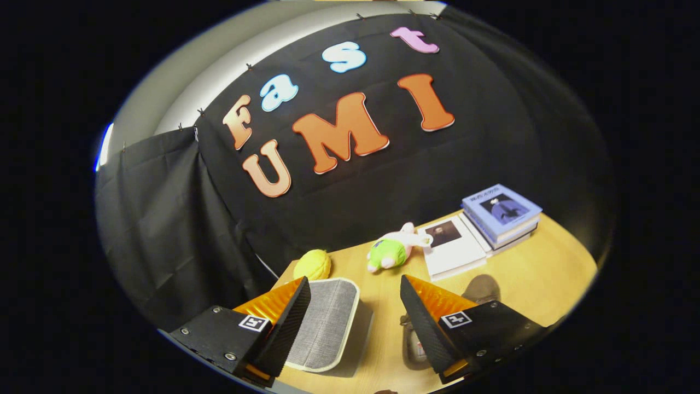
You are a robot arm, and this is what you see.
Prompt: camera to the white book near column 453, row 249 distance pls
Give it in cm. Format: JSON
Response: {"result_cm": 44.0}

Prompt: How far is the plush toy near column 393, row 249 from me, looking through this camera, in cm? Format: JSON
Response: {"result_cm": 48.1}

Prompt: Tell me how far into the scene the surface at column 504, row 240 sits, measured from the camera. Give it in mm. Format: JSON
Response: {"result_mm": 324}

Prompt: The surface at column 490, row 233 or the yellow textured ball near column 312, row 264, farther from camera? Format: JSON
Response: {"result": "yellow textured ball near column 312, row 264"}

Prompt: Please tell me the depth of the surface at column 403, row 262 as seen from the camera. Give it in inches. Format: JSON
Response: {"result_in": 21.3}

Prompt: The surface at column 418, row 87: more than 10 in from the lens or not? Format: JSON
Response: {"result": true}

